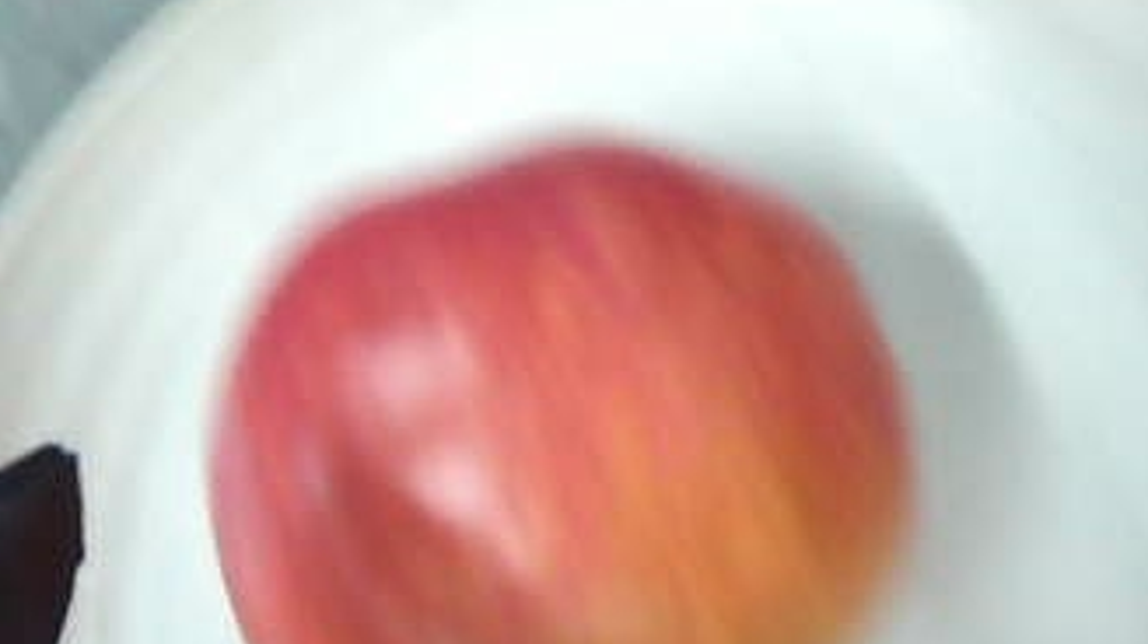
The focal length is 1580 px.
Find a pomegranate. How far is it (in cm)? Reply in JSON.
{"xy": [561, 449], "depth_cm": 15.9}
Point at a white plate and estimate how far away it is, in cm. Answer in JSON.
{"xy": [1121, 204], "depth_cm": 21.7}
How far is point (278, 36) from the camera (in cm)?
24.2
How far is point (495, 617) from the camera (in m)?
0.157
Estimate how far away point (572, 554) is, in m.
0.157
